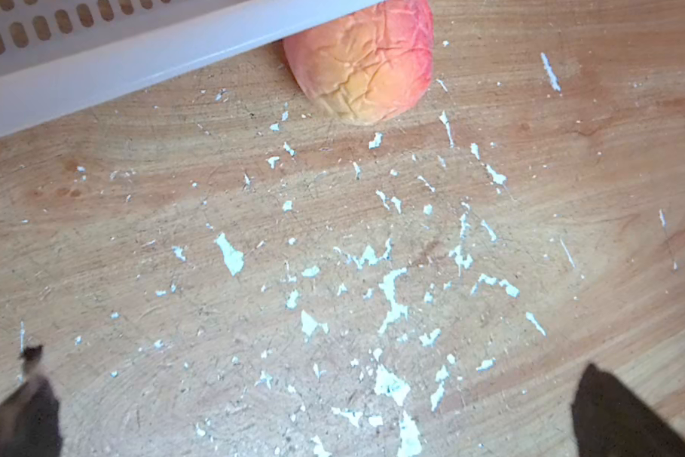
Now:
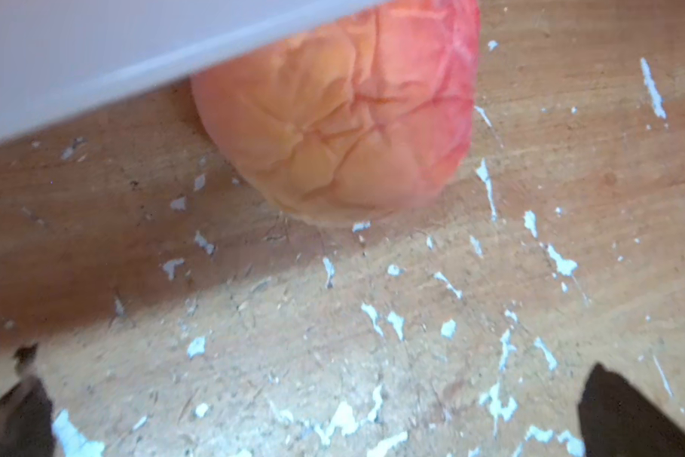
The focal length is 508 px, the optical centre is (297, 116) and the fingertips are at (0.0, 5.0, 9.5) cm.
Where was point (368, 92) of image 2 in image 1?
[382, 45]
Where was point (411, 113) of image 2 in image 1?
[402, 54]
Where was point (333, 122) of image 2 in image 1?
[367, 60]
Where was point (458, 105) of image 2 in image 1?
[423, 52]
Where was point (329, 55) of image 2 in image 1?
[364, 30]
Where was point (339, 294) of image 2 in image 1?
[363, 183]
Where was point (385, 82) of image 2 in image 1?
[389, 41]
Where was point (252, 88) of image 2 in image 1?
[327, 49]
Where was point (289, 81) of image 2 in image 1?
[346, 43]
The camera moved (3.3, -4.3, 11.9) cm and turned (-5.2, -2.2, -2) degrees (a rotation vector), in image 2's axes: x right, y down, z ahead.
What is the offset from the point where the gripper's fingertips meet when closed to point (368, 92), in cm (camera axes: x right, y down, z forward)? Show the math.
Same point in image 1: (382, 45)
Lens distortion: small, but non-square pixels can throw off triangulation
Depth ≈ 10.0 cm
Right of the camera = (x − centre x) × depth / focal length = (368 − 297) × 10.0 / 508 = 1.4 cm
Down from the camera = (y − centre y) × depth / focal length = (92 − 116) × 10.0 / 508 = -0.5 cm
From the fingertips = (right, down, depth) − fingertips = (1.4, -0.5, 10.0) − (0.0, 5.0, 9.5) = (1.4, -5.5, 0.5) cm
Is that point where the fingertips would close? no
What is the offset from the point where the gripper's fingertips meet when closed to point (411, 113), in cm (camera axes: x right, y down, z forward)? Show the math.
Same point in image 1: (402, 54)
Lens distortion: small, but non-square pixels can throw off triangulation
Depth ≈ 10.1 cm
Right of the camera = (x − centre x) × depth / focal length = (411 − 297) × 10.1 / 508 = 2.3 cm
Down from the camera = (y − centre y) × depth / focal length = (113 − 116) × 10.1 / 508 = -0.1 cm
From the fingertips = (right, down, depth) − fingertips = (2.3, -0.1, 10.1) − (0.0, 5.0, 9.5) = (2.3, -5.1, 0.6) cm
Is that point where the fingertips would close? no
